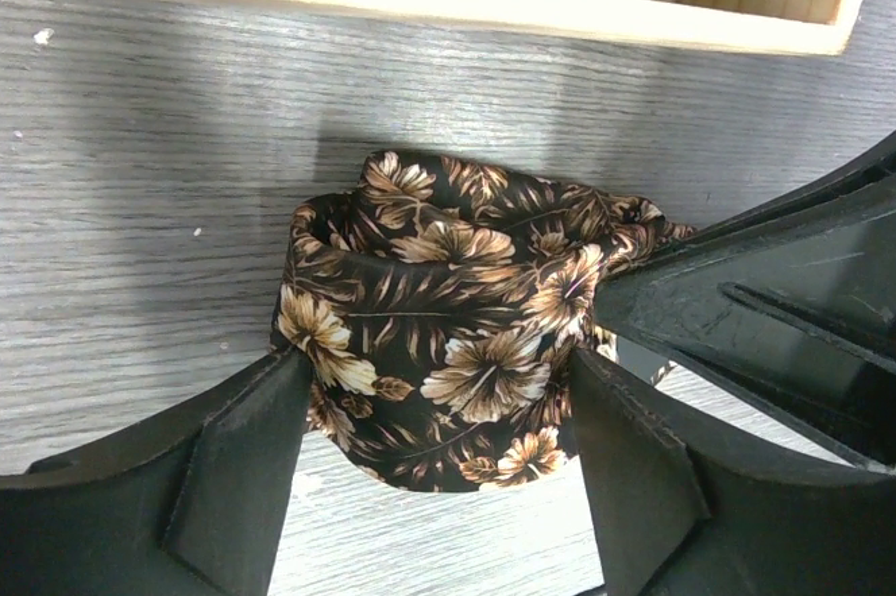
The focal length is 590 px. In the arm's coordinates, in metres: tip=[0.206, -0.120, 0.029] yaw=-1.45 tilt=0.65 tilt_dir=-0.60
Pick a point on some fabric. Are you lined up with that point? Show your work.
Fabric: pixel (448, 266)
Going straight down, the gripper lands at: (436, 353)
Gap right in the picture ≈ -0.003 m
Gap up in the picture ≈ 0.030 m
Picture right, in the arm's axes = (cos(yaw), sin(yaw)) = (cos(-1.45), sin(-1.45)) = (0.121, -0.993)
Picture up, in the arm's axes = (-sin(yaw), cos(yaw)) = (0.993, 0.121)
Move = gap right × picture right + gap up × picture up = -0.003 × (0.121, -0.993) + 0.030 × (0.993, 0.121) = (0.029, 0.007) m
Goal = tip + move = (0.206, -0.120) + (0.029, 0.007) = (0.235, -0.113) m
Distance to move = √(0.029² + 0.007²) = 0.030 m
Lined up (within 0.02 m)? 0.030 ≥ 0.02, so no
